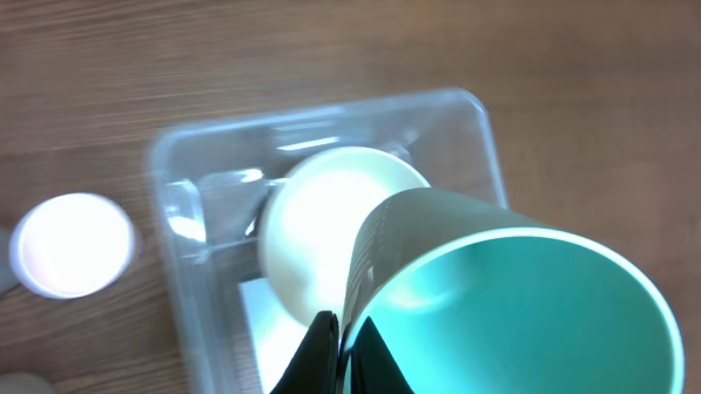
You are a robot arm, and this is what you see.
(1) In this image, is the point at (280, 263) over 140 millimetres away from the camera?
Solution: Yep.
(2) How far is the point at (565, 341) from the point at (466, 99) in mm?
Solution: 255 millimetres.
(3) Of the point at (466, 99) and the point at (565, 341), is the latter farther from the camera?
Solution: Nope.
(4) distance from camera to the point at (646, 211) in mm?
Solution: 565 millimetres.
(5) Depth of the point at (66, 76) from the viewer in mm?
Solution: 369 millimetres.
(6) Say which is nearer to the lens: the point at (162, 216) or the point at (635, 331).
Solution: The point at (635, 331).
